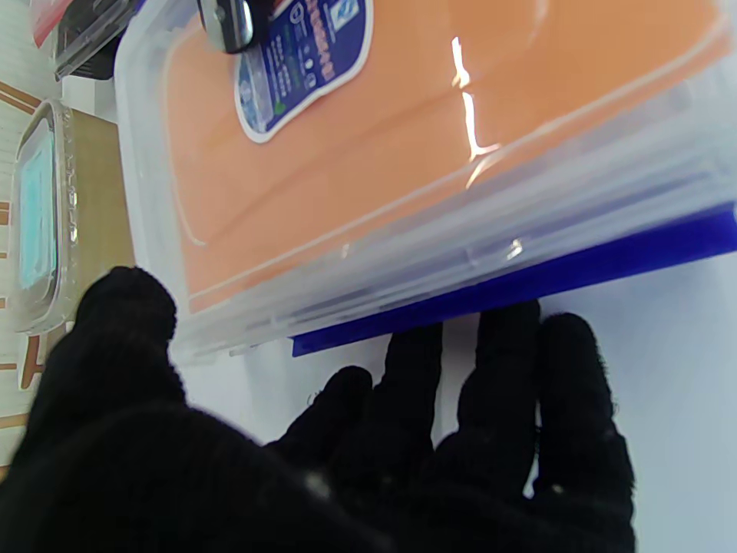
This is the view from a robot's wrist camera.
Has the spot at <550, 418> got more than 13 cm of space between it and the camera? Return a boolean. False
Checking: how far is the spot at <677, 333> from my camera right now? About 12.6 cm.
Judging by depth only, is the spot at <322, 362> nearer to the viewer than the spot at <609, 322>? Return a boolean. False
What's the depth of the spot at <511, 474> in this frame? About 8.0 cm.
